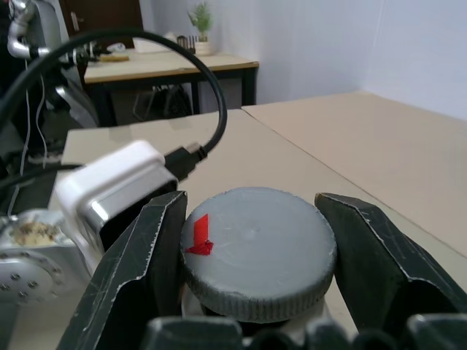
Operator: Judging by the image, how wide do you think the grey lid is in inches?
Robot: 1.7 inches
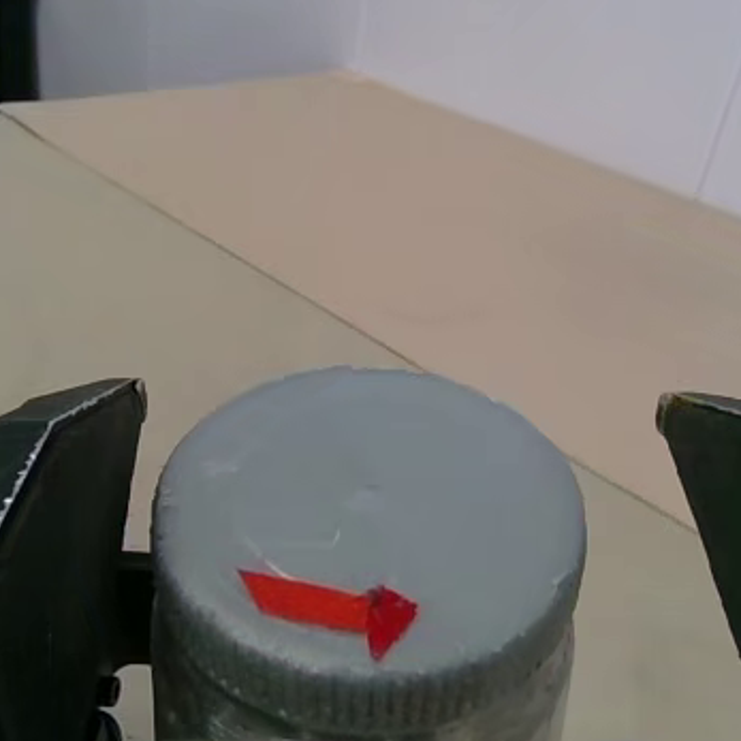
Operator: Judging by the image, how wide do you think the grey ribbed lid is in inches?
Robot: 1.6 inches
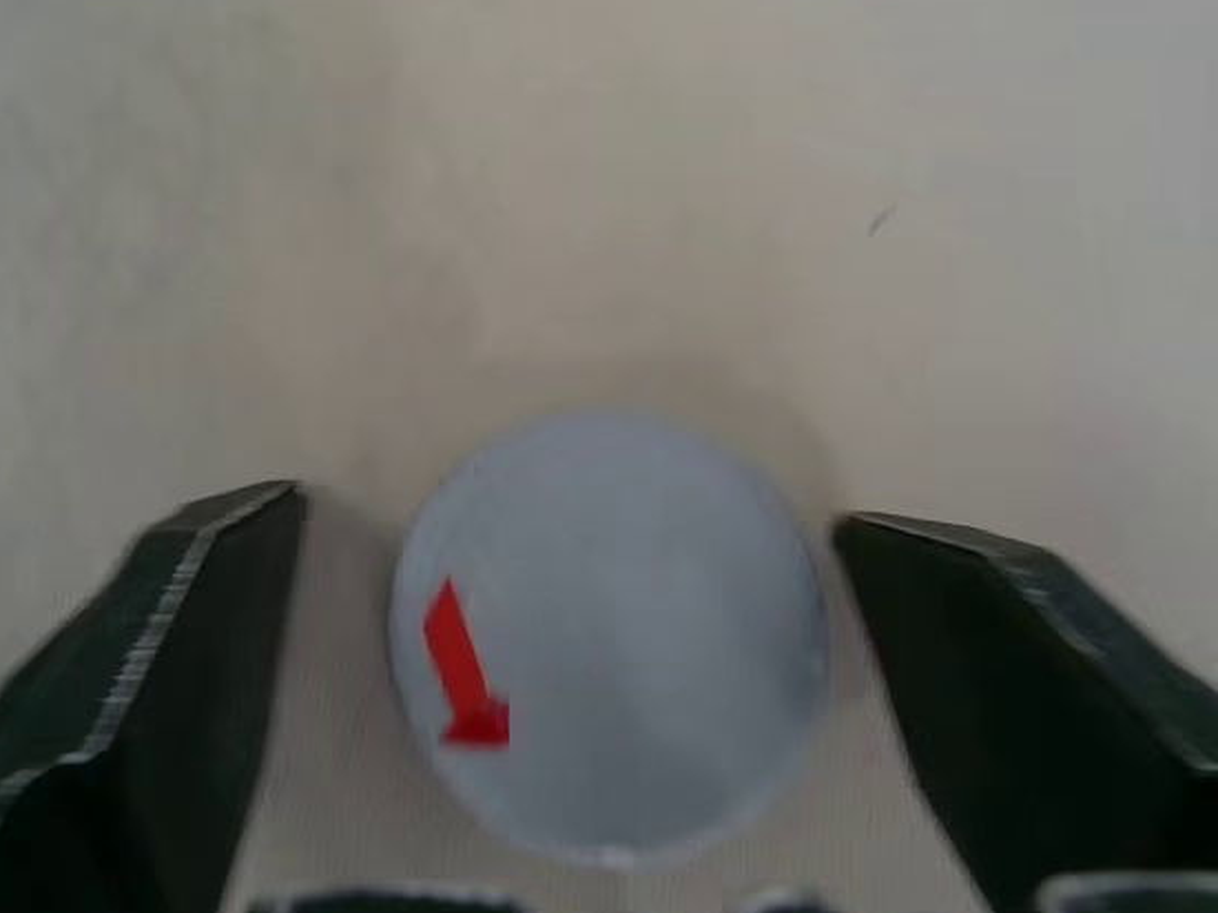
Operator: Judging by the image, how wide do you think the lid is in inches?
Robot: 1.9 inches
